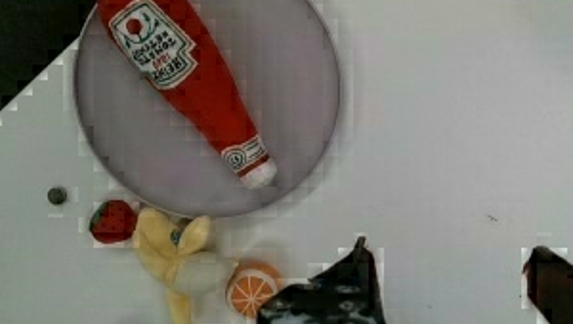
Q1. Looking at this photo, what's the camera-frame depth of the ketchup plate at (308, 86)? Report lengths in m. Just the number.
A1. 0.555

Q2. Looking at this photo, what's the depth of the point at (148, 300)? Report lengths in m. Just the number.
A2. 0.575

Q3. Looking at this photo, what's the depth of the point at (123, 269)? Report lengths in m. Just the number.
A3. 0.578

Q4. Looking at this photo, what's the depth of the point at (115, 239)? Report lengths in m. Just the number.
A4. 0.570

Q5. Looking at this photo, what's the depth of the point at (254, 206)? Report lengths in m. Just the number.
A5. 0.555

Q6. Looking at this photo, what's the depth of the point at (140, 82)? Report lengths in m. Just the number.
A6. 0.563

